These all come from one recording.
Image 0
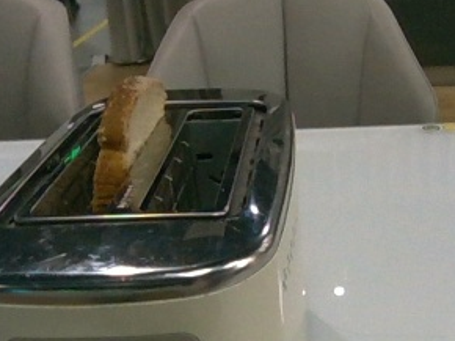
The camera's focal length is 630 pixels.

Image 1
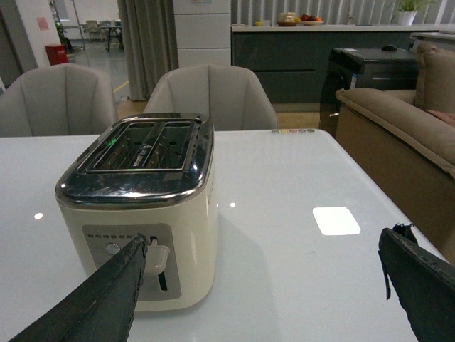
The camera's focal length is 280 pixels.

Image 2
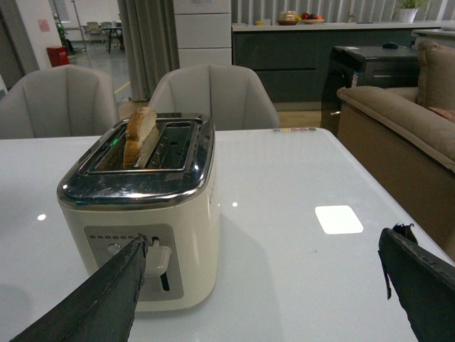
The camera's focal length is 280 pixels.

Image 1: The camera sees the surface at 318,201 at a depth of 566mm.
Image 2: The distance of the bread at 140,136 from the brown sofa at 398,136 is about 1217mm.
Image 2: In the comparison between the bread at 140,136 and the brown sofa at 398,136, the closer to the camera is the bread.
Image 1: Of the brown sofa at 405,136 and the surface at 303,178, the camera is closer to the surface at 303,178.
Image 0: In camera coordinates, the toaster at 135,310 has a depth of 258mm.
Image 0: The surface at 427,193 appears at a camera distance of 686mm.
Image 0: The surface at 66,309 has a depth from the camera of 262mm.
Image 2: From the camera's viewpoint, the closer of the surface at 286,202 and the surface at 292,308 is the surface at 292,308.
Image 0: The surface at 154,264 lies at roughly 263mm from the camera.
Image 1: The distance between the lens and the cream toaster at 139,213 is 253mm.
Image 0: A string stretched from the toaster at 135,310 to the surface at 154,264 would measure 20mm.
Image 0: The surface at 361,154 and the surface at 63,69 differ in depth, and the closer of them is the surface at 361,154.
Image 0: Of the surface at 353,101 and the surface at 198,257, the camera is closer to the surface at 198,257.
